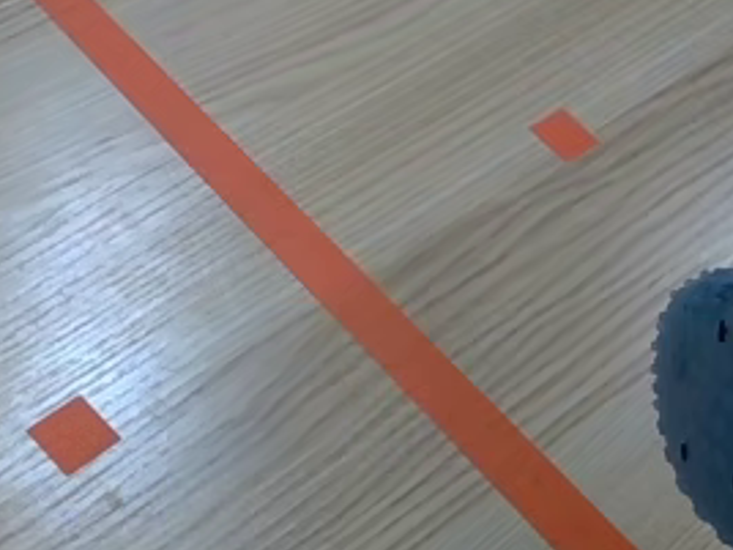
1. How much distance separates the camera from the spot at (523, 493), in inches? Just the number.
13.0
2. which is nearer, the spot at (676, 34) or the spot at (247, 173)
spot at (247, 173)
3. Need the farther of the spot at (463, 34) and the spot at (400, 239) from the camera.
spot at (463, 34)
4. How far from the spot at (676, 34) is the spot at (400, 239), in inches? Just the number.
6.5
